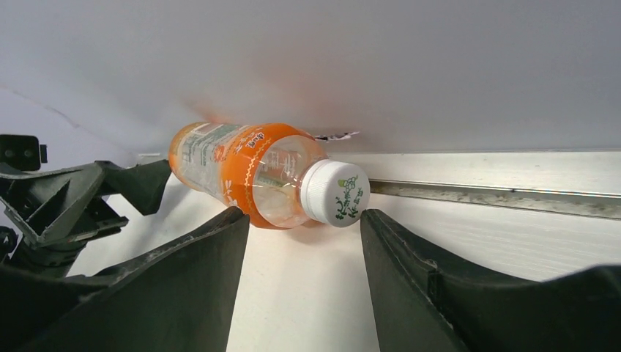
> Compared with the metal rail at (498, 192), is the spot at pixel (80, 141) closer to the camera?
no
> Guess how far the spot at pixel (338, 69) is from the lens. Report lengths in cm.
15.4 cm
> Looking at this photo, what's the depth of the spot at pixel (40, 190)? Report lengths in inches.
11.2 in
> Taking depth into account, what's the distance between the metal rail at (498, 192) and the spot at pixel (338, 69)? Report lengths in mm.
95 mm
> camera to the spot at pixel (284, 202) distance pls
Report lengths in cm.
15.3 cm
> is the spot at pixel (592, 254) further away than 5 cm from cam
yes
